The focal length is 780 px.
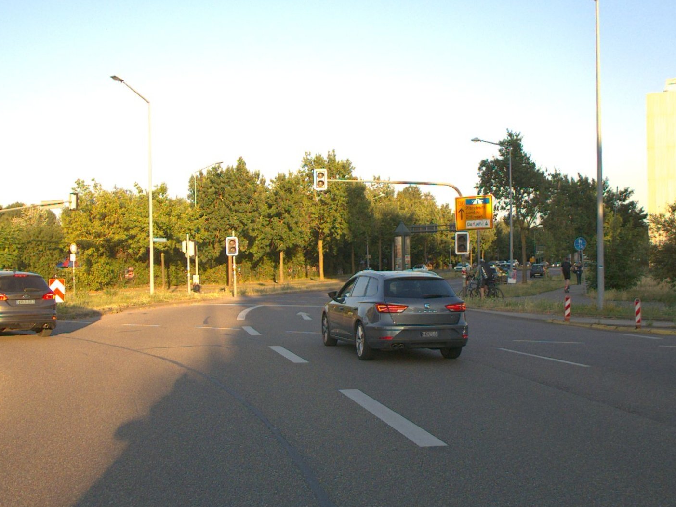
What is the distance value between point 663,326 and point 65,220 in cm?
4916

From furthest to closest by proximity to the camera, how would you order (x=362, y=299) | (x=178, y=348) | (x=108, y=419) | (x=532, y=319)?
(x=532, y=319) > (x=178, y=348) > (x=362, y=299) > (x=108, y=419)

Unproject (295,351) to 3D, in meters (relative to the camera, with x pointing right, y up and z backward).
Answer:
(-0.78, -1.68, -14.04)

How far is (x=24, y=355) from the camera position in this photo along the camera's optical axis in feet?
44.1

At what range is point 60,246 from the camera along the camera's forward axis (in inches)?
2304

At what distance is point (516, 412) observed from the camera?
7984mm

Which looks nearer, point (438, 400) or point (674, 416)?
point (674, 416)

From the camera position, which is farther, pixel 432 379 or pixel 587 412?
pixel 432 379

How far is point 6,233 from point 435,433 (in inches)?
2203

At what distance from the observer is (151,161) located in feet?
127

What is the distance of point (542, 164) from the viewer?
60.8 m

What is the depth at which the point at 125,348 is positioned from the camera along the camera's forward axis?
48.2 ft

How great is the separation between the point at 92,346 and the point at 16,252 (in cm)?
4523

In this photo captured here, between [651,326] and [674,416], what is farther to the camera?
[651,326]

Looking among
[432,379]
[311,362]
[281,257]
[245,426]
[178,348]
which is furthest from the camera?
[281,257]

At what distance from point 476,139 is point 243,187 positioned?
21745 mm

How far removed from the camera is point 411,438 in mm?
6788

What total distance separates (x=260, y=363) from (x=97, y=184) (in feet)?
166

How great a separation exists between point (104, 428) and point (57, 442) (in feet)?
1.74

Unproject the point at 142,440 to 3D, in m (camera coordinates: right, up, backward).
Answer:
(-1.70, -1.54, -6.69)

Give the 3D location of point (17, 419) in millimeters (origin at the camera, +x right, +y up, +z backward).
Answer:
(-3220, -1587, -7695)

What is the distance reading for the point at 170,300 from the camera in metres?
34.9

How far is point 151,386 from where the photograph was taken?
9.88 metres
